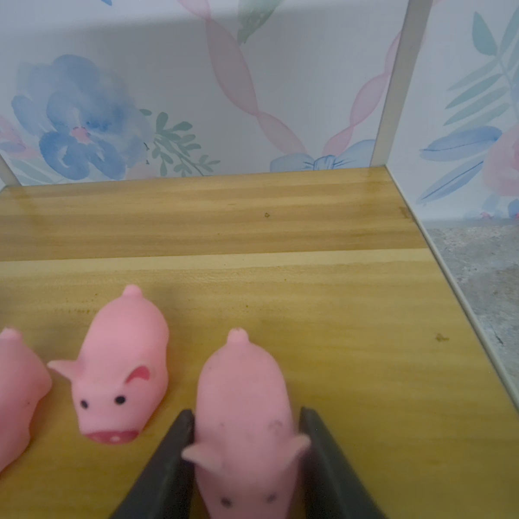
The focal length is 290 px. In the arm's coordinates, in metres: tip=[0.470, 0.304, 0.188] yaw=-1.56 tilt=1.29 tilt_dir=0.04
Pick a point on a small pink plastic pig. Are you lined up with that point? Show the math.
Small pink plastic pig: pixel (248, 447)
Where the gripper would land if lowered vertically: (253, 425)
Offset right in the image: about 0.001 m
Offset up in the image: about -0.011 m
Image right, in the arm's axes = (cos(yaw), sin(yaw)) = (cos(-1.56), sin(-1.56)) = (0.011, -1.000)
Image up, in the arm's axes = (-sin(yaw), cos(yaw)) = (1.000, 0.011)
Move = offset right * image right + offset up * image up = 0.001 * (0.011, -1.000) + (-0.011) * (1.000, 0.011) = (-0.011, -0.001) m
New position = tip + move = (0.470, 0.304) + (-0.011, -0.001) = (0.459, 0.303) m
Length of the move = sqrt((-0.011)^2 + (-0.001)^2) = 0.011 m
Lined up (within 0.02 m)? 0.011 < 0.02, so yes
